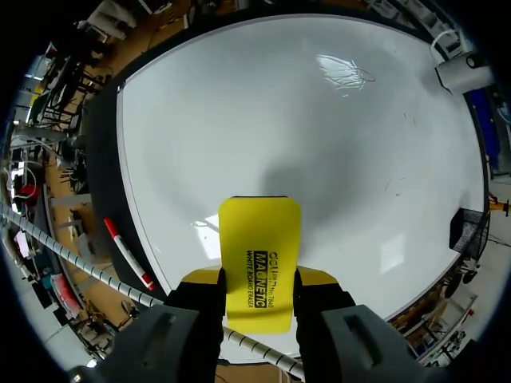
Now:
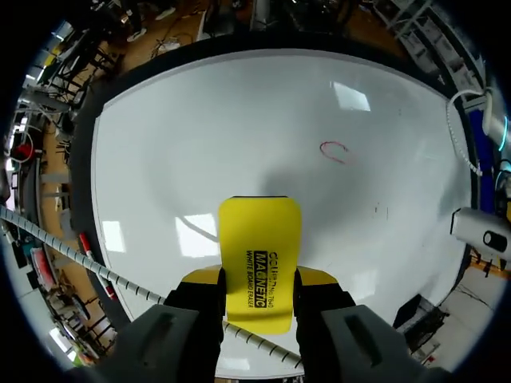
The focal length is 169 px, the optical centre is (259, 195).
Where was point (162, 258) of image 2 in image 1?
[224, 195]
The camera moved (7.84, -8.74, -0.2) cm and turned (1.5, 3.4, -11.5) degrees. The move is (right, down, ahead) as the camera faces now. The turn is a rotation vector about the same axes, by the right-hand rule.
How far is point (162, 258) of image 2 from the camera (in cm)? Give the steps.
In image 1: (224, 195)
Lens distortion: too large to triangulate
Estimated depth ≈ 18.3 cm
